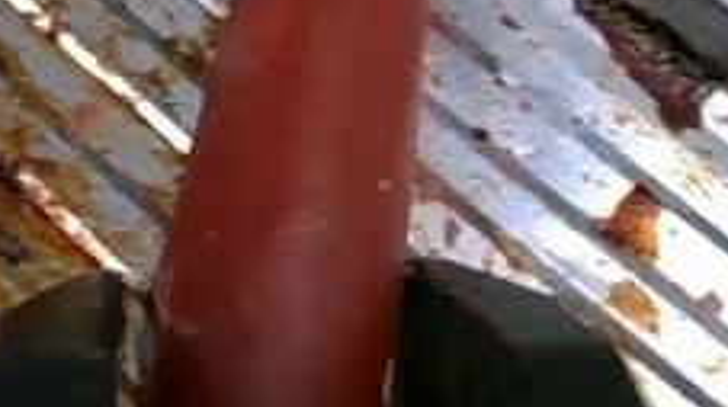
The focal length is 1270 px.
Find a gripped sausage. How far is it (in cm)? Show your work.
Position in the image: (258, 306)
Edge pixels: (156, 302), (395, 328)
Size in the image = sqrt((395 - 156)**2 + (328 - 302)**2) = 240 px
Actual size ~ 1.8 cm
Distance from the camera = focal length * actual size / size in the image = 1270 * 1.8 / 240 = 9.5 cm
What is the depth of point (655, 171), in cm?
12.0
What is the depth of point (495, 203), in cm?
11.9
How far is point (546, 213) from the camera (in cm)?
11.9
